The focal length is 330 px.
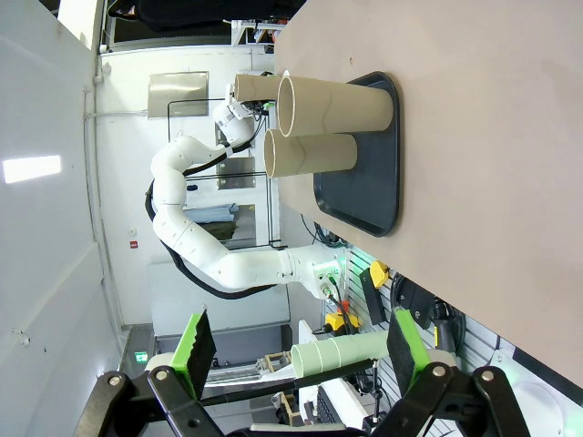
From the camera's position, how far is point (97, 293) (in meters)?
3.773

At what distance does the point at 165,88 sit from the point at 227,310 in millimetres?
3184

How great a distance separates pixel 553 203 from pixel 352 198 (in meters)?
0.405

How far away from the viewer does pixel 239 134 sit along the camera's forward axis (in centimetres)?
116.3

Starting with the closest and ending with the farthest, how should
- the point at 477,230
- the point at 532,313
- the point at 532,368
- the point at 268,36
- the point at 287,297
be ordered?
the point at 532,313, the point at 477,230, the point at 532,368, the point at 268,36, the point at 287,297

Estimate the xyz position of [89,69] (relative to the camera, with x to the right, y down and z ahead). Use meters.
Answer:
(-2.744, -2.112, 3.523)

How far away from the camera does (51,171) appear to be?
2.752 metres

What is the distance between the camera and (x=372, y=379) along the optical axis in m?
0.874

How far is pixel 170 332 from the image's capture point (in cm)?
443.2

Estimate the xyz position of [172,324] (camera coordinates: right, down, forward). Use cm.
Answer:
(-173.2, 141.9, 441.4)

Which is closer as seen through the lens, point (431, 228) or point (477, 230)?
point (477, 230)

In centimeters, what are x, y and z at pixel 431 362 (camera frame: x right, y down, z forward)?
(4.8, 4.7, 10.1)

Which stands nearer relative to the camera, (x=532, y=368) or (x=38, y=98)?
(x=532, y=368)

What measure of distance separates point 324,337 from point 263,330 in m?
3.985

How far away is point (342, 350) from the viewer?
724mm

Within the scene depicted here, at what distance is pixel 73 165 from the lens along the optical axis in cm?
328.8

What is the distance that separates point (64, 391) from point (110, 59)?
4154mm

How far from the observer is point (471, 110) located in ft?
1.030

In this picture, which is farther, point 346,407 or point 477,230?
point 346,407

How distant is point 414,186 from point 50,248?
3442 millimetres

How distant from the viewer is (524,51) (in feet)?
0.742

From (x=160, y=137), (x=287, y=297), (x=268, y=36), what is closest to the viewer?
(x=268, y=36)

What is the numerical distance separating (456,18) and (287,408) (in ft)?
9.791
